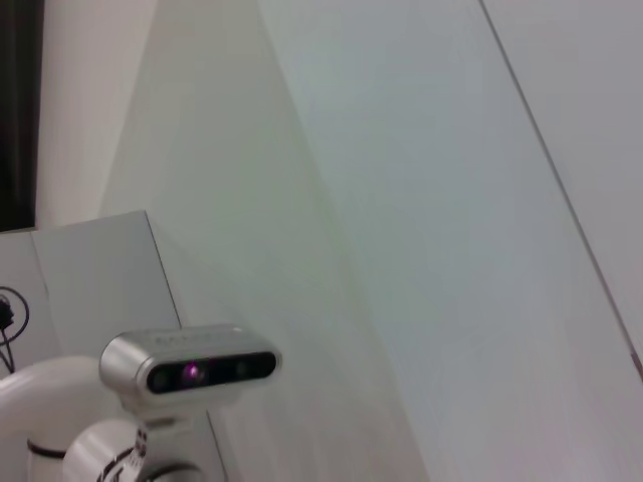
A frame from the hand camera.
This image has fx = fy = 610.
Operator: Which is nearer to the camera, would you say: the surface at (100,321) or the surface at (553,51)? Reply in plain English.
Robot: Should be the surface at (553,51).
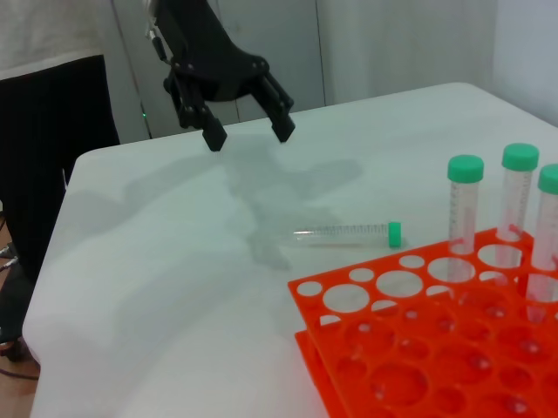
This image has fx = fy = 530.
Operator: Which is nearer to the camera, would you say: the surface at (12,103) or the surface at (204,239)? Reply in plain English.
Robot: Should be the surface at (204,239).
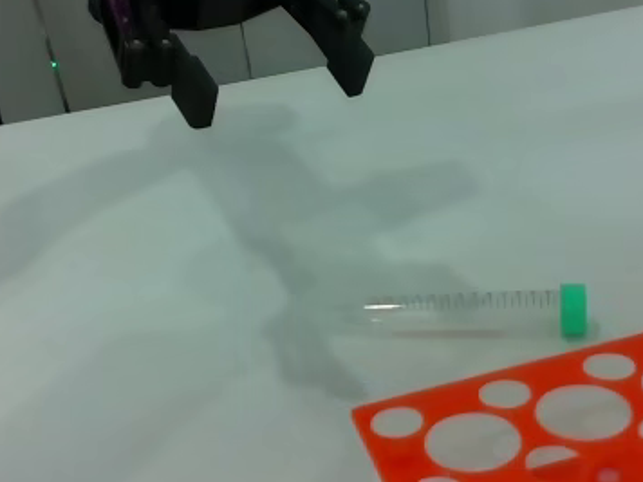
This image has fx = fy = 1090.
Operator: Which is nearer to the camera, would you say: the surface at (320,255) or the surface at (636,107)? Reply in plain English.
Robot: Should be the surface at (320,255).
